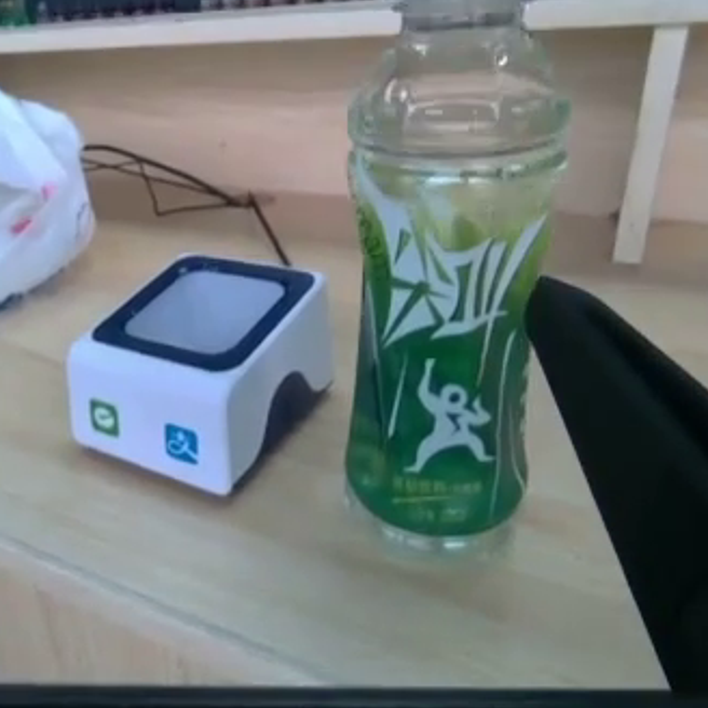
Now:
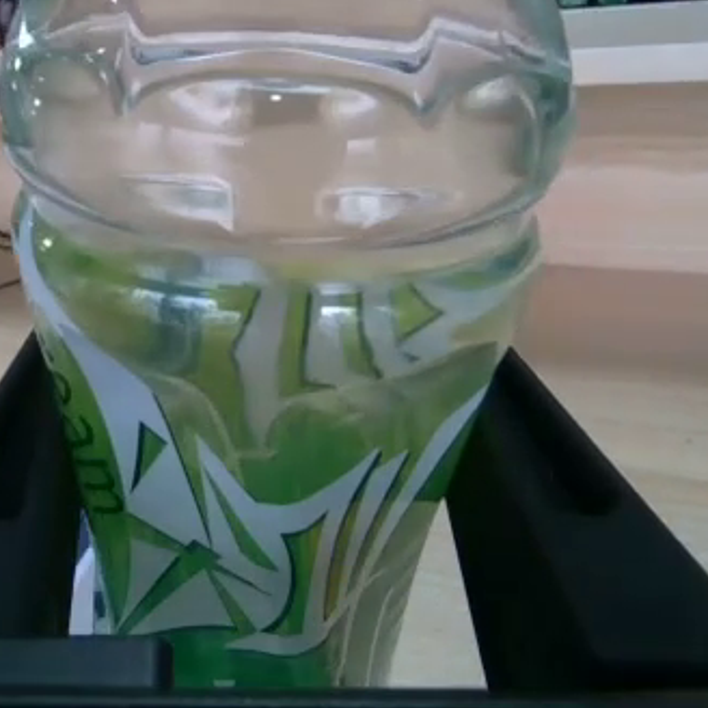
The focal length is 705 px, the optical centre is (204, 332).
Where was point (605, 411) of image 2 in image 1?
out of view
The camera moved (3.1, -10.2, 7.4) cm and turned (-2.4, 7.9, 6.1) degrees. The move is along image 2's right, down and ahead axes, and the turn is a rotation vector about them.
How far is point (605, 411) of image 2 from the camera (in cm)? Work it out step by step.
Same point in image 1: out of view, so can't triangulate
Estimated depth ≈ 38.7 cm
